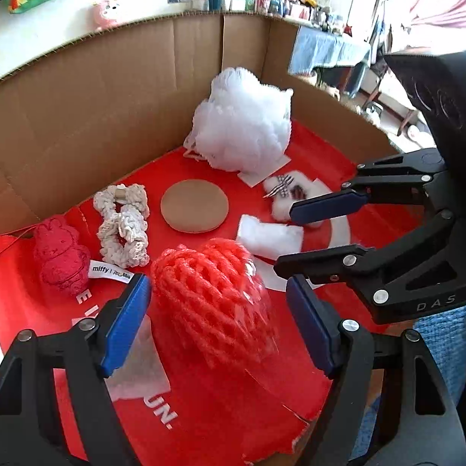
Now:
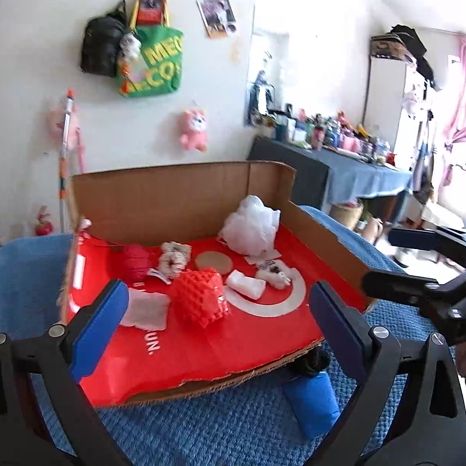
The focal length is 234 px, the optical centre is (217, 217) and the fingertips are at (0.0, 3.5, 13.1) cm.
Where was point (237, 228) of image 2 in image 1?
[222, 132]
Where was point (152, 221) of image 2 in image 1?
[64, 159]
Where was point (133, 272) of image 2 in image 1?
[65, 288]
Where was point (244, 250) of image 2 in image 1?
[239, 166]
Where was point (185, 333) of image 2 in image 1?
[200, 371]
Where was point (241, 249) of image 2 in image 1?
[233, 165]
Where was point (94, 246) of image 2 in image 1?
out of view
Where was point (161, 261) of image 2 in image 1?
[103, 238]
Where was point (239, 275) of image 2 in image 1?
[254, 223]
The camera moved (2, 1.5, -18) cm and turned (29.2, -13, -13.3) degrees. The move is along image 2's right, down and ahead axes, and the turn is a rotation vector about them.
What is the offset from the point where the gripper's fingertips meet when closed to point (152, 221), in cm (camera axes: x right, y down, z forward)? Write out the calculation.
In image 1: (64, 159)
Lens distortion: too large to triangulate
Estimated depth ≈ 36.0 cm
Right of the camera ≈ -10.2 cm
Down from the camera ≈ 0.6 cm
From the fingertips = (right, down, depth) - fingertips = (-10.2, 0.6, 36.0) - (0.0, 3.5, 13.1) = (-10.2, -2.9, 22.9) cm
Would closing now pinch that exact spot? no
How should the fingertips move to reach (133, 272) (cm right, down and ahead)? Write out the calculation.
In image 1: (65, 288)
Lens distortion: large, but it mostly cancels out here
Corrected for the turn = (65, 288) rotated by (-29.2, 13, 13.3) degrees = (74, 390)
Shift in y = 390 - 272 = 118 px
Pixels from centre = 390 - 217 = 173 px
Depth = (focal length * move down - pixels from centre * move ahead) / shift = (234 * 1.5 - 173 * (-18)) / 118 = (351 - (-3114)) / 118 = 3465 / 118 = 29.4 cm
Right of the camera ≈ -11.2 cm
Down from the camera ≈ 7.4 cm
From the fingertips = (right, down, depth) - fingertips = (-11.2, 7.4, 29.4) - (0.0, 3.5, 13.1) = (-11.2, 3.9, 16.3) cm
Would closing now pinch that exact spot? no
